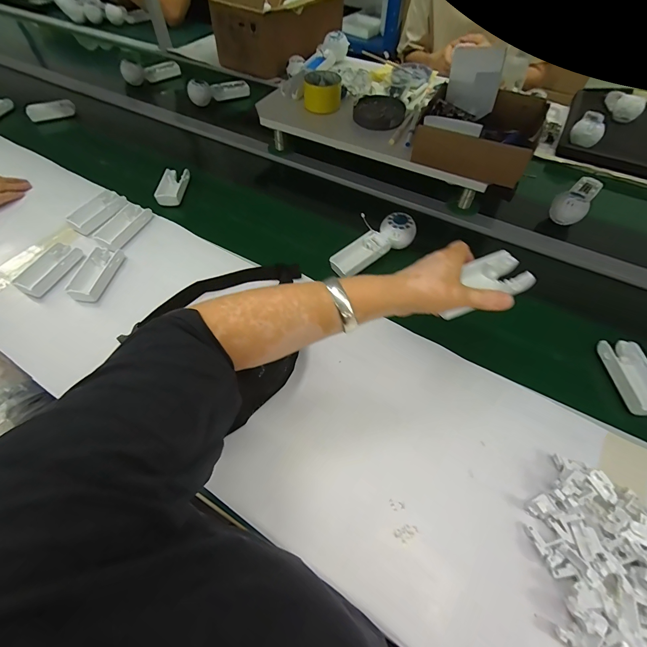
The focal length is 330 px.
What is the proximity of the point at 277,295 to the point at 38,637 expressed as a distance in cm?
24.4

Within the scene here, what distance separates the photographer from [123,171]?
1.130 meters

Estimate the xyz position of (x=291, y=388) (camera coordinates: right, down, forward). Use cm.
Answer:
(-4.5, 9.1, 46.9)

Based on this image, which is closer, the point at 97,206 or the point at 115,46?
the point at 97,206

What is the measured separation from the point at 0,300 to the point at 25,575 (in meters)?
0.624

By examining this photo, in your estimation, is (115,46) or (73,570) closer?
(73,570)

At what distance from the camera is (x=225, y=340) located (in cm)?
30.3

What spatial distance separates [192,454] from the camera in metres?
0.222

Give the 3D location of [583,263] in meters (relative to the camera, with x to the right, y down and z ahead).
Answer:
(0.889, -0.204, 1.141)

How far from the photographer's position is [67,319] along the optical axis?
56.1 cm

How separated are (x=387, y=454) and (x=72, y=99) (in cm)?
128.0

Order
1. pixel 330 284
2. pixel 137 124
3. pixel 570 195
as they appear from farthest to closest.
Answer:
pixel 137 124 → pixel 570 195 → pixel 330 284

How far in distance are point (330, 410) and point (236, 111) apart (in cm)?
106.2

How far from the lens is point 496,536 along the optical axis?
377 millimetres

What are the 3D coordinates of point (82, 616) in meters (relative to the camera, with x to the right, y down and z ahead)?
(-0.096, 0.117, 0.133)

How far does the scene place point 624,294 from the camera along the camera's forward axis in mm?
1168

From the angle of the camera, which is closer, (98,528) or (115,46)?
(98,528)

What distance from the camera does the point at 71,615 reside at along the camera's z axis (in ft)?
0.427

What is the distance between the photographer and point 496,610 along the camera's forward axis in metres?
0.347

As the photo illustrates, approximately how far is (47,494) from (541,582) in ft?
1.487

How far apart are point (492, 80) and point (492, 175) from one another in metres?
0.240

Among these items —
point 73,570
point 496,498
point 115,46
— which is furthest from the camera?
point 115,46

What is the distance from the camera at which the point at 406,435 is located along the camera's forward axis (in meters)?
0.461
